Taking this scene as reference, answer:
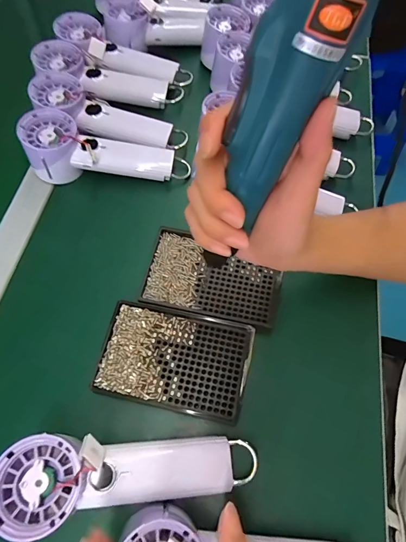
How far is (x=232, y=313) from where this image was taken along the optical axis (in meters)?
0.34

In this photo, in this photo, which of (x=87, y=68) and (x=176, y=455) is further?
(x=87, y=68)

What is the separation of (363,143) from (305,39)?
1.146ft

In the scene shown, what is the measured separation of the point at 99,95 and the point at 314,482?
0.60 metres

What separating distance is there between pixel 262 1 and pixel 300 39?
18.19 inches

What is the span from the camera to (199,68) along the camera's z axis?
51.5 cm

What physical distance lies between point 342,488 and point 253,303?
0.30 metres

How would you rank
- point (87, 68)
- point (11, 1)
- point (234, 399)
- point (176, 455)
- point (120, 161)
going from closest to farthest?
point (176, 455), point (234, 399), point (120, 161), point (87, 68), point (11, 1)

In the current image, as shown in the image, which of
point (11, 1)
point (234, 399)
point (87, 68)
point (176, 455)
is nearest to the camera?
point (176, 455)

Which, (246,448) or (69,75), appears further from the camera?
(69,75)

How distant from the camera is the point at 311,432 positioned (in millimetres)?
484

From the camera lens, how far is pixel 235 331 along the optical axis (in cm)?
33.2

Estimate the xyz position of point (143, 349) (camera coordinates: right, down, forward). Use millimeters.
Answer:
(-57, 75, 323)

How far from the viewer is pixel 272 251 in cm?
25.8

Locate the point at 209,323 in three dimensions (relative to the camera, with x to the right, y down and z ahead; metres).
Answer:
(0.007, 0.052, 0.335)

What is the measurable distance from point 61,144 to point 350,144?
36.1 cm

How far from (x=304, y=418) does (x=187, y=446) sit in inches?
10.93

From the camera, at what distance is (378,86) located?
1.11 m

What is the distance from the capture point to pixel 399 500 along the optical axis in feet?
1.14

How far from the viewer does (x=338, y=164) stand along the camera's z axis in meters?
0.41

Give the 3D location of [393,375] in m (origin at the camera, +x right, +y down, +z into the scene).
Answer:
(0.249, 0.137, 0.443)

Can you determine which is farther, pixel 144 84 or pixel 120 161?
pixel 144 84

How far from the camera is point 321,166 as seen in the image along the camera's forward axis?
190 millimetres
